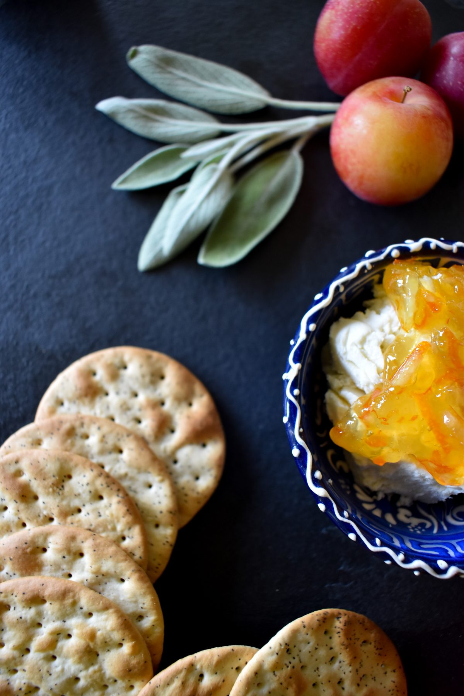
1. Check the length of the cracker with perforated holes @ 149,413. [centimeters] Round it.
6 cm
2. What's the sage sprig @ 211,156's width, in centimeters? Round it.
7 cm
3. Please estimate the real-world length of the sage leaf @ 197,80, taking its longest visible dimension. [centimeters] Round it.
5 cm
